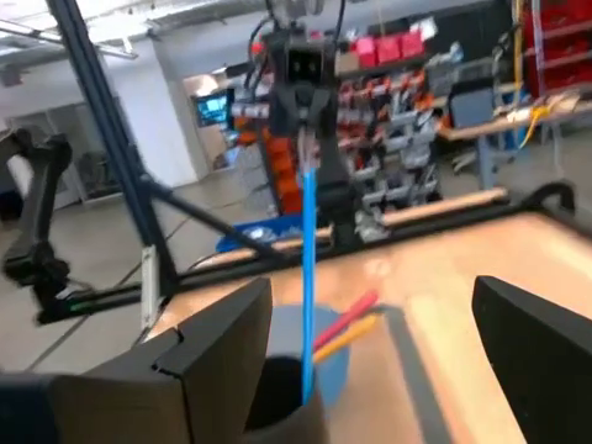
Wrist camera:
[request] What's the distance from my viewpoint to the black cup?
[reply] ~23.4 cm.
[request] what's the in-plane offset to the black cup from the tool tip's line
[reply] 3.8 cm to the left; 13.5 cm down.
